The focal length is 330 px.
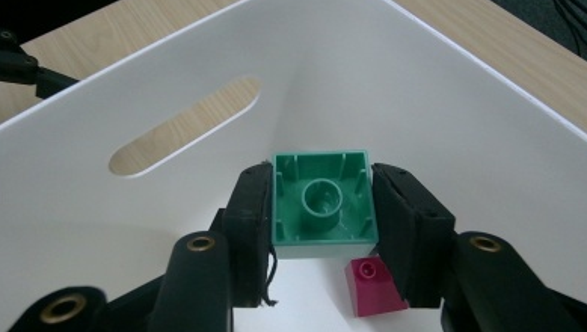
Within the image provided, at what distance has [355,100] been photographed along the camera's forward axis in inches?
7.01

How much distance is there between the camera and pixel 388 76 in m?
0.151

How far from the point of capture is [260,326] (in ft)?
0.682

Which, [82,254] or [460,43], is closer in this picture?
[82,254]

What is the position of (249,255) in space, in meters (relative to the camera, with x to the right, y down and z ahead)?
(-0.010, 0.020, 0.074)

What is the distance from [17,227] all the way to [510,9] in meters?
1.588

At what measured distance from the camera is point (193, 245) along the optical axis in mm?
68

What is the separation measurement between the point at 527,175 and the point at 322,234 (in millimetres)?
84

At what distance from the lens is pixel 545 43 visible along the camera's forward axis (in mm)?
314

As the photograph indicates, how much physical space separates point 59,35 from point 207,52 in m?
0.307

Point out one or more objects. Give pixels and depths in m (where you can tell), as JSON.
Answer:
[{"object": "small magenta brick", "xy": [373, 284], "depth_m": 0.186}, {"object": "green brick", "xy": [322, 205]}, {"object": "white bin", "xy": [442, 100], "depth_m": 0.135}]

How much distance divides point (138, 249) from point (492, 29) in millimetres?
369

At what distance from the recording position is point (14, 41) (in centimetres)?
22.5

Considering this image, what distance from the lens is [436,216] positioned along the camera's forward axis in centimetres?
7.2

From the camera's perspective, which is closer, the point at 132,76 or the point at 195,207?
the point at 132,76

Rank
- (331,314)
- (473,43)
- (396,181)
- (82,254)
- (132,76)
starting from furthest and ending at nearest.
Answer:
(473,43), (331,314), (82,254), (132,76), (396,181)

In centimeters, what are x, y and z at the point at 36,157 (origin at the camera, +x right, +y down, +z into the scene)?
(-9.7, -0.3, 12.3)

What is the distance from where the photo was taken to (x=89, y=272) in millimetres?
157
